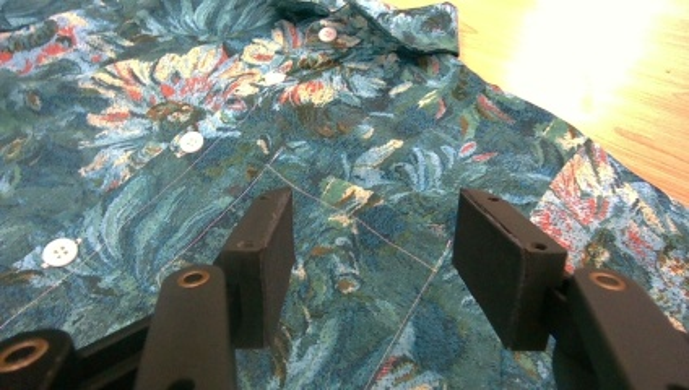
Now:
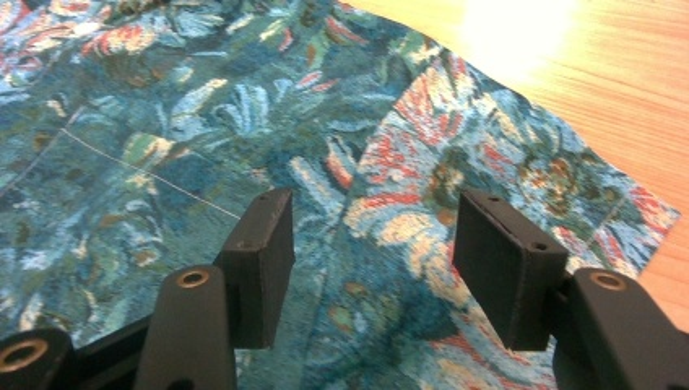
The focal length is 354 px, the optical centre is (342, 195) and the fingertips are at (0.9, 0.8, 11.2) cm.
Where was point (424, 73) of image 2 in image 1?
[572, 159]
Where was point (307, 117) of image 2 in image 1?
[477, 185]
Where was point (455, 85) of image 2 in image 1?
[598, 172]
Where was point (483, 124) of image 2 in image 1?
[628, 211]
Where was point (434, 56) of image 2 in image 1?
[580, 144]
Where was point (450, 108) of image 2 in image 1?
[597, 193]
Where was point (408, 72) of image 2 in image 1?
[561, 157]
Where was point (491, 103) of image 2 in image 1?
[632, 193]
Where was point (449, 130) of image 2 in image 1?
[598, 213]
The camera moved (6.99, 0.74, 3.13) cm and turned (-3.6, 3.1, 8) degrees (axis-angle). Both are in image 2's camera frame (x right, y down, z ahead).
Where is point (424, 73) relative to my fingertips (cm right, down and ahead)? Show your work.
Same point in image 1: (572, 159)
Lens distortion: small
With the camera's turn undone = (572, 159) rotated by (3.6, -3.1, -8) degrees = (540, 108)
Shift in x = 540 - 424 = 116 px
Pixels from centre = 540 - 342 = 198 px
Depth = (focal length * move right - pixels from centre * move ahead) / shift = (354 * 6.99 - 198 * 3.13) / 116 = (2474.46 - 619.74) / 116 = 1854.72 / 116 = 16.0 cm
Right of the camera = (x - centre x) * depth / focal length = (424 - 342) * 16.0 / 354 = 3.7 cm
Down from the camera = (y - centre y) * depth / focal length = (73 - 195) * 16.0 / 354 = -5.5 cm
Offset = (right, down, depth) - fingertips = (3.7, -5.5, 16.0) - (0.9, 0.8, 11.2) = (2.8, -6.3, 4.8) cm
If I closed now, would that point be between the fingertips? no
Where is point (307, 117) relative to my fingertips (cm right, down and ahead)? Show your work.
Same point in image 1: (477, 185)
Lens distortion: small
With the camera's turn undone = (477, 185) rotated by (3.6, -3.1, -8) degrees = (452, 146)
Shift in x = 452 - 307 = 145 px
Pixels from centre = 452 - 342 = 110 px
Depth = (focal length * move right - pixels from centre * move ahead) / shift = (354 * 6.99 - 110 * 3.13) / 145 = (2474.46 - 344.3) / 145 = 2130.16 / 145 = 14.7 cm
Right of the camera = (x - centre x) * depth / focal length = (307 - 342) * 14.7 / 354 = -1.5 cm
Down from the camera = (y - centre y) * depth / focal length = (117 - 195) * 14.7 / 354 = -3.2 cm
Offset = (right, down, depth) - fingertips = (-1.5, -3.2, 14.7) - (0.9, 0.8, 11.2) = (-2.4, -4.0, 3.5) cm
If I closed now, would that point be between the fingertips? no
